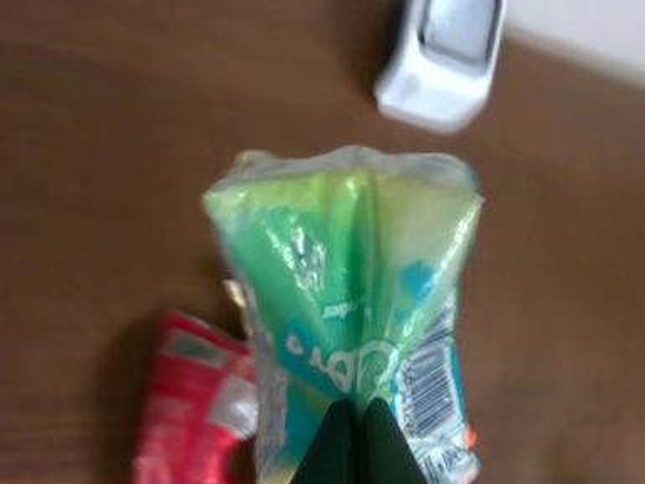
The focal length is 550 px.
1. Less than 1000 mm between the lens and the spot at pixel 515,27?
Yes
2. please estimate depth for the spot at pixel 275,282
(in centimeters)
10.3
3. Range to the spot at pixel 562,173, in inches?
21.9
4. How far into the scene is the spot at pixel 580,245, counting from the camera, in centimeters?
54.2
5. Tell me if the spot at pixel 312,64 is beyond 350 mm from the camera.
Yes
